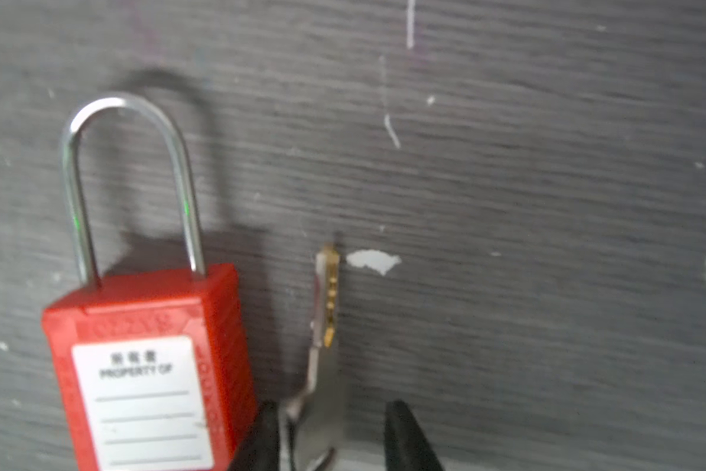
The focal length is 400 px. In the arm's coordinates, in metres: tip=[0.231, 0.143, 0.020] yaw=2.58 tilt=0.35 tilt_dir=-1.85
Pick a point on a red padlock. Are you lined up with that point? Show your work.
Red padlock: pixel (150, 389)
Spot straight below the gripper: (335, 394)
Gap right in the image: about -0.039 m
Gap up in the image: about 0.011 m
Image right, in the arm's axes = (cos(yaw), sin(yaw)) = (cos(2.58), sin(2.58)) = (-0.846, 0.533)
Image up, in the arm's axes = (-sin(yaw), cos(yaw)) = (-0.533, -0.846)
Move = gap right * image right + gap up * image up = -0.039 * (-0.846, 0.533) + 0.011 * (-0.533, -0.846) = (0.027, -0.030) m
Target = tip + move = (0.231, 0.143) + (0.027, -0.030) = (0.258, 0.113) m
Distance to move = sqrt(0.027^2 + (-0.030)^2) = 0.040 m
Lined up (within 0.02 m)? 0.040 >= 0.02, so no
